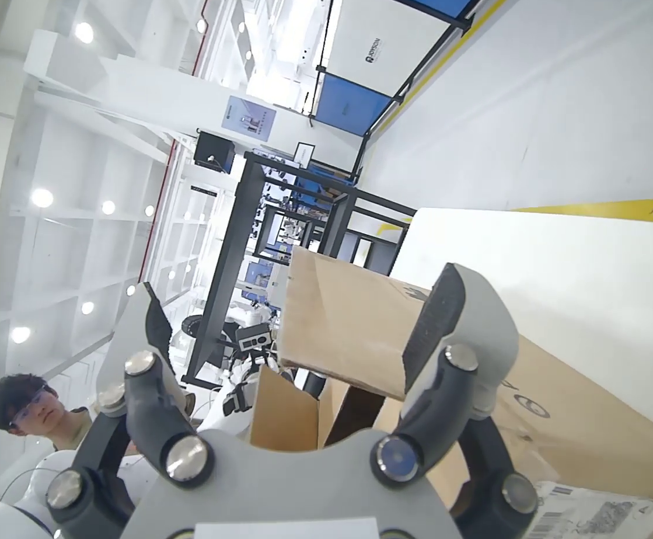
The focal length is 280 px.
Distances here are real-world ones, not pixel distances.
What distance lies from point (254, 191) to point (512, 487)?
0.979m

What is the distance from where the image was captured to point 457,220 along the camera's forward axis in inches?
21.64

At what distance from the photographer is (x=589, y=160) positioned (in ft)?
2.939

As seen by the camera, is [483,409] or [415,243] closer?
[483,409]

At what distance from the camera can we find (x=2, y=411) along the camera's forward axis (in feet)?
2.663

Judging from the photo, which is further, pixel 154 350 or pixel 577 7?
pixel 577 7

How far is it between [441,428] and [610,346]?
0.933 feet

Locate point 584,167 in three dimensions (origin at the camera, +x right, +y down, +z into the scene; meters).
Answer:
(0.844, -0.328, 0.909)

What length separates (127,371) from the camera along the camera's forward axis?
7.2 centimetres

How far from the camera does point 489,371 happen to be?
8.0cm

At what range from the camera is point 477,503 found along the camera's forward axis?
67 millimetres

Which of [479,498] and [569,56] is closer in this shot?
[479,498]

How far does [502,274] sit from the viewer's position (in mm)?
400

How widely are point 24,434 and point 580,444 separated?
1.434m

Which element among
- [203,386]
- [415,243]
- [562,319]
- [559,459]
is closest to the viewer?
[559,459]

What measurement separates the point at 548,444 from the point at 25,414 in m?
1.354

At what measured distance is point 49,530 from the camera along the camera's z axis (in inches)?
15.39

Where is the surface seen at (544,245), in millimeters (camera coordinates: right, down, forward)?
(259, -27, 344)

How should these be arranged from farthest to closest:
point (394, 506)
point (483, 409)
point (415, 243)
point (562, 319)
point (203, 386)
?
point (203, 386) > point (415, 243) > point (562, 319) > point (483, 409) > point (394, 506)

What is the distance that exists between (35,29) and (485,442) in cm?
403.5

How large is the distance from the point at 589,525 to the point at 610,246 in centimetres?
23.6

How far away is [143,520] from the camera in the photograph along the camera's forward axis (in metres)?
0.049

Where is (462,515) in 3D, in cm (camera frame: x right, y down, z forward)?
(3.1, 5.6, 6.6)
